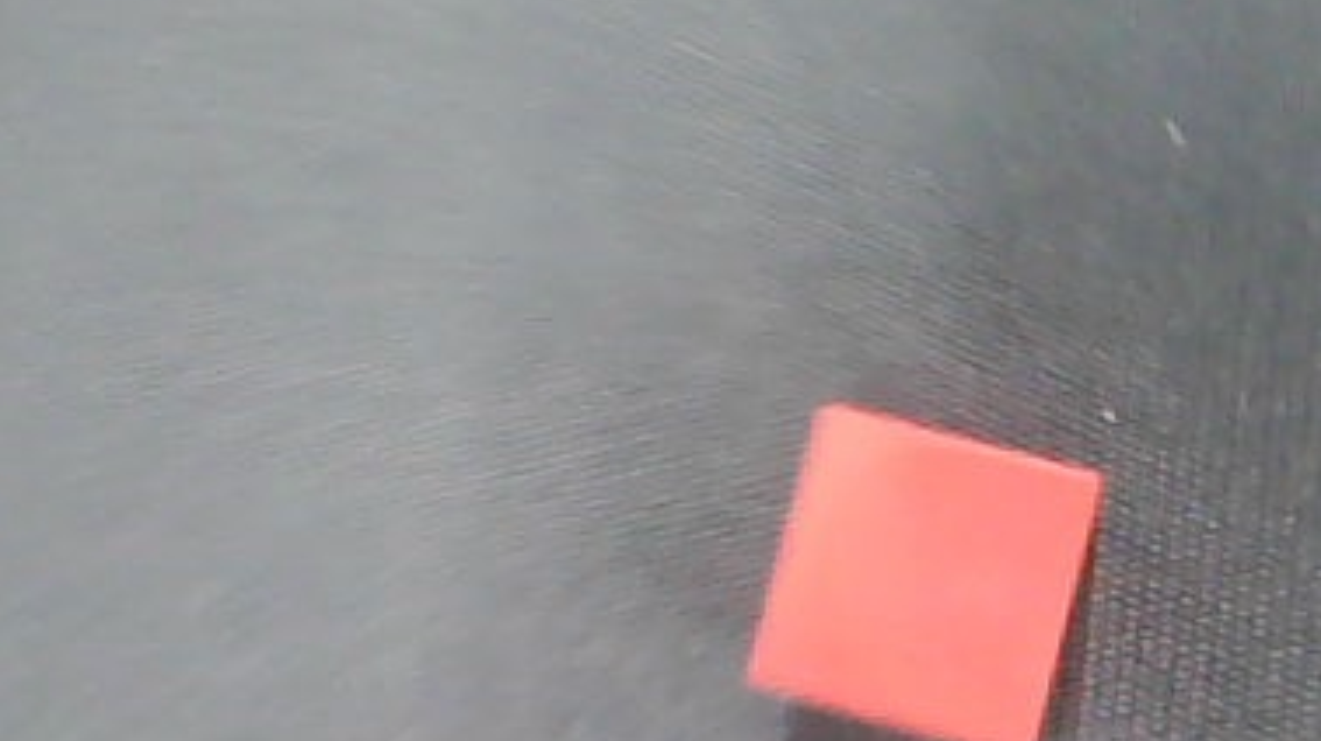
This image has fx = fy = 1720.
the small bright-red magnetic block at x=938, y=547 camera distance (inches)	8.1
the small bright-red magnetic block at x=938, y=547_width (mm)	35
